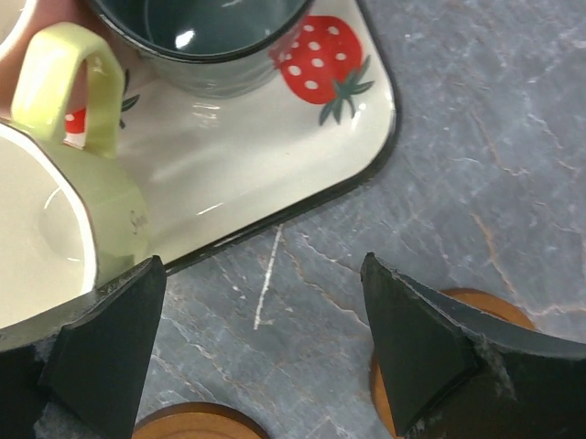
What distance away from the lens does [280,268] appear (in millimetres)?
235

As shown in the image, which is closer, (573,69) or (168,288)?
(168,288)

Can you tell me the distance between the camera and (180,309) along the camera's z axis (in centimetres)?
23.0

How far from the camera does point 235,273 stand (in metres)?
0.232

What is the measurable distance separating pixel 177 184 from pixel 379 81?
0.412 feet

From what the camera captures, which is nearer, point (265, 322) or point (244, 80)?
point (244, 80)

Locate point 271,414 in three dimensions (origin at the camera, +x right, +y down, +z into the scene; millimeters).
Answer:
(-14, 121, 244)

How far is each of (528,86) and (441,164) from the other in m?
0.070

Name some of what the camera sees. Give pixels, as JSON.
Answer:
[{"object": "coaster", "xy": [484, 303]}]

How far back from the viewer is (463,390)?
2.98 inches

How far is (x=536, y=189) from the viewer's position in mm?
253

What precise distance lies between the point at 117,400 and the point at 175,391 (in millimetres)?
150

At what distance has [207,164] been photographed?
220 mm

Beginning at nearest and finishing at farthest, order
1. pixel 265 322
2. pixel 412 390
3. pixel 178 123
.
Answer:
pixel 412 390, pixel 178 123, pixel 265 322

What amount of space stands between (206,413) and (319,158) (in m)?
0.163

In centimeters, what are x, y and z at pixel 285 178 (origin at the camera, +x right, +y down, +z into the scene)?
(-0.5, -2.3, 22.6)

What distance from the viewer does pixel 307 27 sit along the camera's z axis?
0.724 ft

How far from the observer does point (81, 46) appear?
0.117 meters
